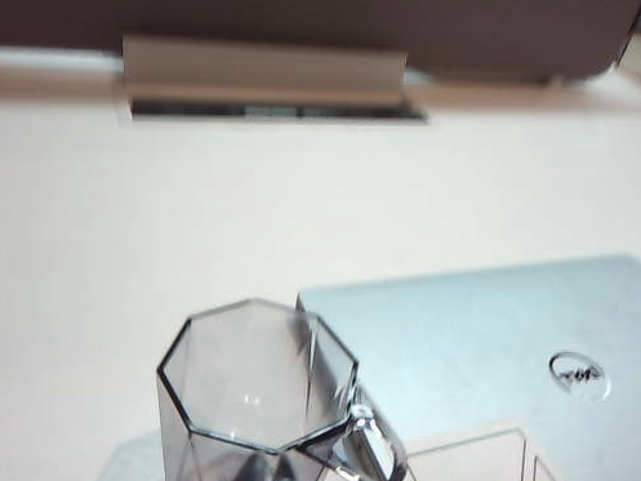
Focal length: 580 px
Operator: depth of pixel (192, 138)
Measure in inches. Format: JSON
Robot: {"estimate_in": 24.2}
Operator: Who is nearer to the camera, the worktop at (31, 254) or pixel (343, 397)? Format: JSON
Robot: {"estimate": "pixel (343, 397)"}
Operator: Which has the larger distance to the camera, pixel (377, 280) or the laptop at (524, 381)? Format: JSON
Robot: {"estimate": "pixel (377, 280)"}
Operator: Find the depth of pixel (530, 295). Measure in inches. Format: JSON
Robot: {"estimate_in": 17.8}
Operator: In terms of distance to the camera, which is greater: pixel (574, 88) or pixel (172, 36)? Format: JSON
Robot: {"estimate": "pixel (574, 88)"}
